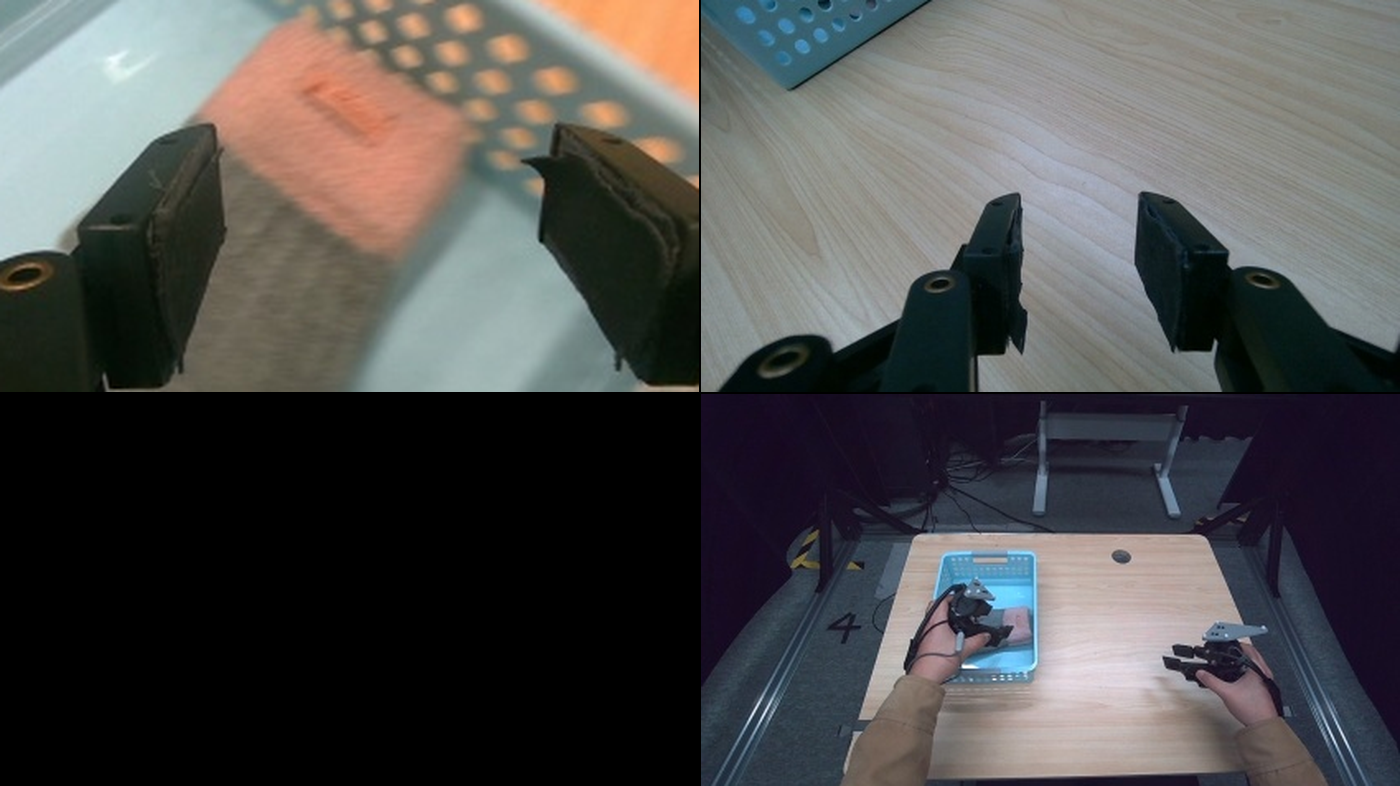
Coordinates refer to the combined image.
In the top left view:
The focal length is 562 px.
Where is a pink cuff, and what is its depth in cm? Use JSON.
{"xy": [342, 137], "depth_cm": 16.4}
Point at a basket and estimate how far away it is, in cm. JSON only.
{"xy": [470, 31], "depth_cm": 16.6}
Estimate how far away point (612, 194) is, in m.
0.087
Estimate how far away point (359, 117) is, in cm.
16.7
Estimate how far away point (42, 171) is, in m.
0.213
